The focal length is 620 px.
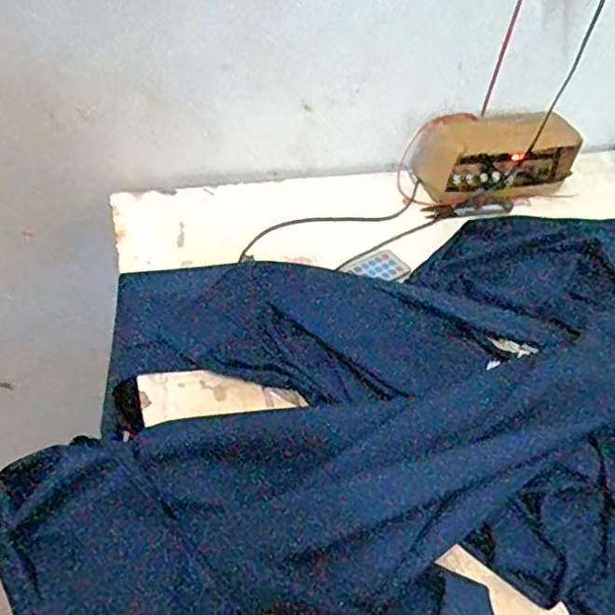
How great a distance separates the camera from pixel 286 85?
68.1 centimetres

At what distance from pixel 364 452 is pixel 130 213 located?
0.371 m

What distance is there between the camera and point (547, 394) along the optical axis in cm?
49.3

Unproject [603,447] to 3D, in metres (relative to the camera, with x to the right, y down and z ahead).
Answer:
(0.221, 0.105, 0.463)

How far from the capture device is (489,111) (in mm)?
764

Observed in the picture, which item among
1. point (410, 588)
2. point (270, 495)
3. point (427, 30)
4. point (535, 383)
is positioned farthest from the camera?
point (427, 30)

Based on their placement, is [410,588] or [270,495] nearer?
[410,588]

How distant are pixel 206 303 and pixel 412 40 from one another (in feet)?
1.263

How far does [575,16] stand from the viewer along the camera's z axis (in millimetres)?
728

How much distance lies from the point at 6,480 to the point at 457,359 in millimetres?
365

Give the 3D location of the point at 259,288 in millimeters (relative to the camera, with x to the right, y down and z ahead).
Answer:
(-45, -18, 576)

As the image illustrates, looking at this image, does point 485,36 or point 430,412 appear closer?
point 430,412

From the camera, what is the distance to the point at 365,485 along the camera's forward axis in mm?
442

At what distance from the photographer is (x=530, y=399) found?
0.488 metres

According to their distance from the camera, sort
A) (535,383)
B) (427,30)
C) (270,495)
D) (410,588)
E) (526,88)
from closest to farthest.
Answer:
1. (410,588)
2. (270,495)
3. (535,383)
4. (427,30)
5. (526,88)

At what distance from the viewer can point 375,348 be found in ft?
1.762

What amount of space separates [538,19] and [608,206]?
9.58 inches

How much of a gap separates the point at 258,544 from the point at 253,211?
0.379 metres

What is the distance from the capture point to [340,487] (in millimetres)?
445

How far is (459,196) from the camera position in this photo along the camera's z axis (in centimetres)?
74.5

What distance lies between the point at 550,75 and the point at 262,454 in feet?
1.981

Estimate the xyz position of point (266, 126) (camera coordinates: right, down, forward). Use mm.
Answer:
(-47, -210, 717)

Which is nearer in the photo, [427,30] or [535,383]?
[535,383]
